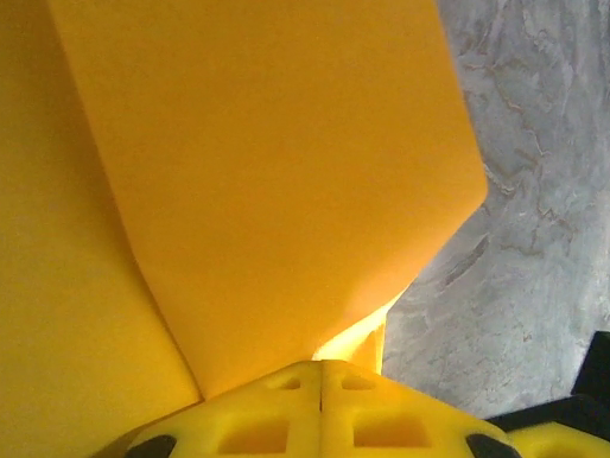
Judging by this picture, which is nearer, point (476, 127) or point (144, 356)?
point (144, 356)

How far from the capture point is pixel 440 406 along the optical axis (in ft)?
0.233

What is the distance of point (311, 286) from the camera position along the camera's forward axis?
0.267 feet

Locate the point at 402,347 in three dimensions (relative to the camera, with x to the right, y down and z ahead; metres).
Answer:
(0.025, 0.030, 0.120)

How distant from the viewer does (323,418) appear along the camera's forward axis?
0.069 m

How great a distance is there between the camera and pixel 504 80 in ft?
0.394

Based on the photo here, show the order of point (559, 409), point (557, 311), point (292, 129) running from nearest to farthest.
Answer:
point (292, 129), point (559, 409), point (557, 311)

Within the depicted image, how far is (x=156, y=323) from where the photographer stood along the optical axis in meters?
0.065

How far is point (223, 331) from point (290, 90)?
3.7cm

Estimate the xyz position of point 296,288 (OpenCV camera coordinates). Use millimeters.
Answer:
(-1, 10, 79)

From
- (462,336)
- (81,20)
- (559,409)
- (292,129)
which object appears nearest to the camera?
(81,20)

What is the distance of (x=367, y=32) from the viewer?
7.2 cm

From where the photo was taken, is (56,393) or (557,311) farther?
(557,311)

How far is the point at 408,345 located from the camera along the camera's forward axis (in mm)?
123

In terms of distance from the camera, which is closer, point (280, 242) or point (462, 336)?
point (280, 242)

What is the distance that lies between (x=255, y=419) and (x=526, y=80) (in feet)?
0.378

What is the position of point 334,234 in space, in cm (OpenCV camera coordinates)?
(0.5, 0.1, 8.1)

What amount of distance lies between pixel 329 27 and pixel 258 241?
3.3cm

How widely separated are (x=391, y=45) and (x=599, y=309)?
309mm

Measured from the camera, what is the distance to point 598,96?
18.2cm

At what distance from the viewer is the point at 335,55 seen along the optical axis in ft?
0.226

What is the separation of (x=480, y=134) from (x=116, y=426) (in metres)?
0.102

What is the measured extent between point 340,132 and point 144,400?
50 mm
